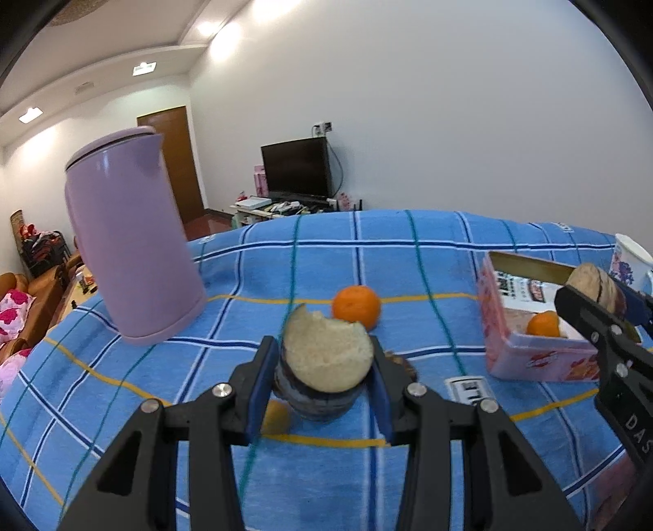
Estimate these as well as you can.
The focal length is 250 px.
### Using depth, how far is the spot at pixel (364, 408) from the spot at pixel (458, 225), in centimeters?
It comes to 27.2 cm.

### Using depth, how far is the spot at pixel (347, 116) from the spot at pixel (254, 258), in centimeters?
It comes to 153.8 cm.

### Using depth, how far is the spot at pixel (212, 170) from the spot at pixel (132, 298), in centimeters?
It comes to 375.3 cm.

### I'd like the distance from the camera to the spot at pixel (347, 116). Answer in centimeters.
Somewhere near 140.1 cm.

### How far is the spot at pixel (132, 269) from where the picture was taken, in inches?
Estimated at 7.9 in.

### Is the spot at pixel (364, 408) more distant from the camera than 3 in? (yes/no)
Yes

